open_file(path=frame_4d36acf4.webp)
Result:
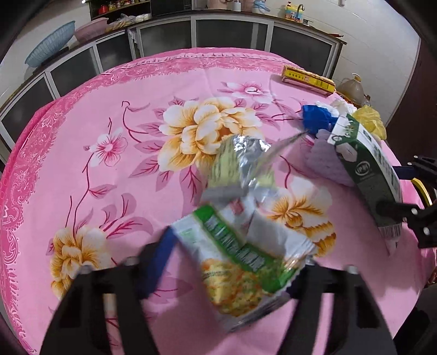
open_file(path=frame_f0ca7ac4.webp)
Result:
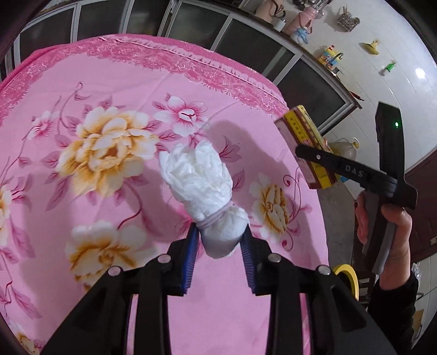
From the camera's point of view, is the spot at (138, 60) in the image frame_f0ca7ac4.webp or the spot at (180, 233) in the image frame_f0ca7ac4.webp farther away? spot at (138, 60) in the image frame_f0ca7ac4.webp
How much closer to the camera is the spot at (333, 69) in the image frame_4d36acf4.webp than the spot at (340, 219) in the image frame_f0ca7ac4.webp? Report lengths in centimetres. 54.9
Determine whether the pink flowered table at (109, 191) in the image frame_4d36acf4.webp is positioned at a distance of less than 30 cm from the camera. yes
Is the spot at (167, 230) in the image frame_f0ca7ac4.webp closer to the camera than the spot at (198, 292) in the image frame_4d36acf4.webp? no
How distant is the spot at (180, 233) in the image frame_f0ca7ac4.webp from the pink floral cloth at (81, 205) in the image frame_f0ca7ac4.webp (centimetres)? 11.7
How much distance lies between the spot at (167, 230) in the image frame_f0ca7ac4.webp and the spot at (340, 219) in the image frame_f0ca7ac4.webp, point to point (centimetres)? 171.9
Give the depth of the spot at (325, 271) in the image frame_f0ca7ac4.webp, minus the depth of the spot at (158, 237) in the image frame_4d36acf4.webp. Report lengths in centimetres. -6.2
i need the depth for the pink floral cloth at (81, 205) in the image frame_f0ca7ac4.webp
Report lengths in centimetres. 13.5
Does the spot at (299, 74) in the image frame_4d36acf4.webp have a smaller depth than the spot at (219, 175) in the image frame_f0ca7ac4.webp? no
